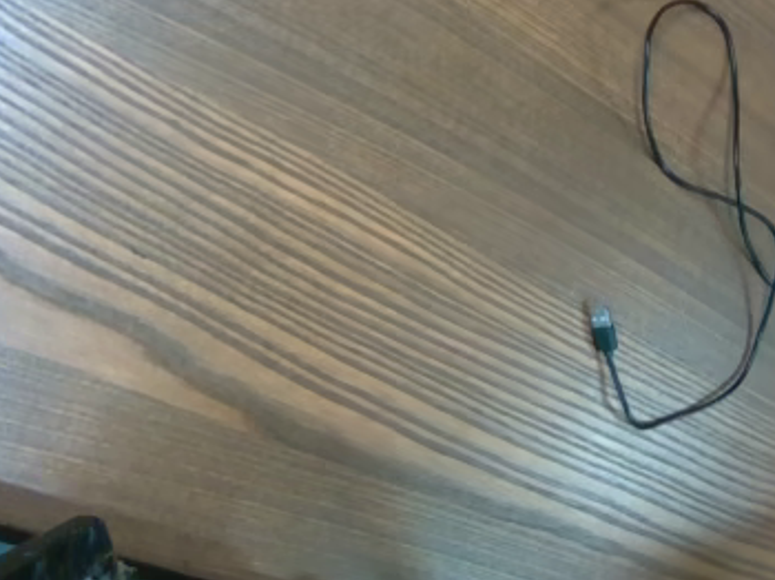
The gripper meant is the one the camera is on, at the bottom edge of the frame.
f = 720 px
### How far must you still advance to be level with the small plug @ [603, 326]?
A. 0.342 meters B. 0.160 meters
A

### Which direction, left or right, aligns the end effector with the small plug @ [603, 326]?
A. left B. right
B

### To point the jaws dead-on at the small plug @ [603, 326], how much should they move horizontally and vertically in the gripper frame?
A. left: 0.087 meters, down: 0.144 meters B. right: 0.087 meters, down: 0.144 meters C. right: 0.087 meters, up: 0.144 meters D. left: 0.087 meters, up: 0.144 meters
B

